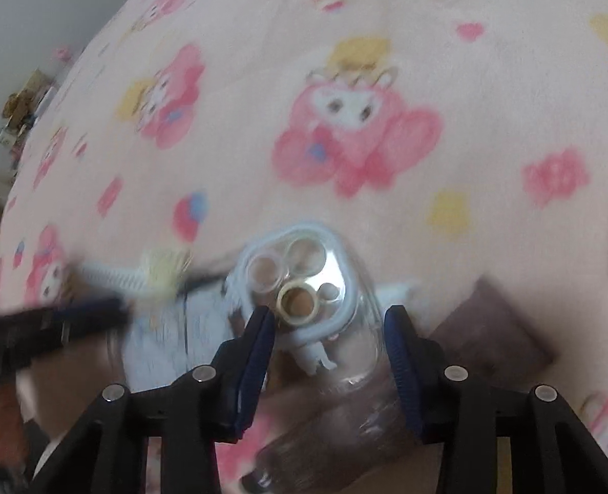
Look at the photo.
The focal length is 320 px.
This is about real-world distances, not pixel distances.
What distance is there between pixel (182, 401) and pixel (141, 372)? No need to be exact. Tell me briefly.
About 128 mm apart.
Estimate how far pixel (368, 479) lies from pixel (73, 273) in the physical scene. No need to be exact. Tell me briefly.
~261 mm
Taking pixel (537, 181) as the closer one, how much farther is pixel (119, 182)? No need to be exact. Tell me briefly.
116 mm behind.
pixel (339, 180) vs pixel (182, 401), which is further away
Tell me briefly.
Pixel (339, 180).
